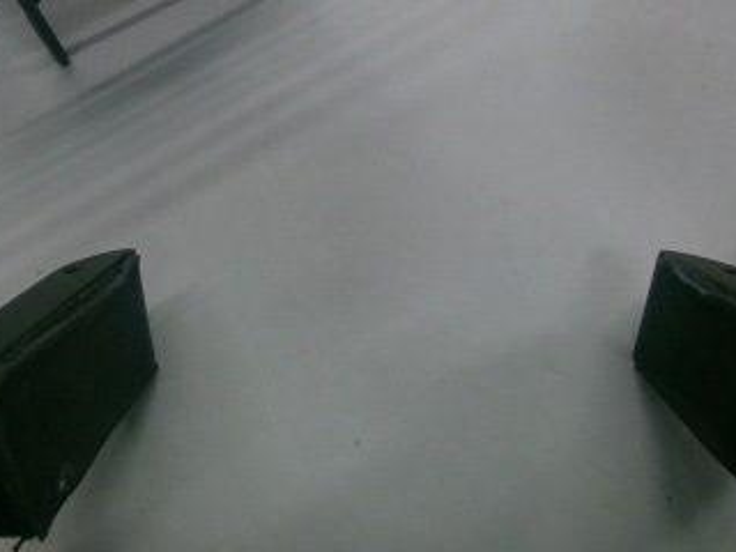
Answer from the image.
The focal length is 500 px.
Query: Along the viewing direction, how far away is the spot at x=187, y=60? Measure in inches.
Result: around 5.0 in
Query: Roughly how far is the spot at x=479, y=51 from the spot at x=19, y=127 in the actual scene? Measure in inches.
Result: around 4.5 in
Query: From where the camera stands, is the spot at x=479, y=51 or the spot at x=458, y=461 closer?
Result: the spot at x=458, y=461
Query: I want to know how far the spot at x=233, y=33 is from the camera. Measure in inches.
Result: around 5.1 in
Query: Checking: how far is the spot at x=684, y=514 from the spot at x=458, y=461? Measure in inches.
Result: around 1.6 in
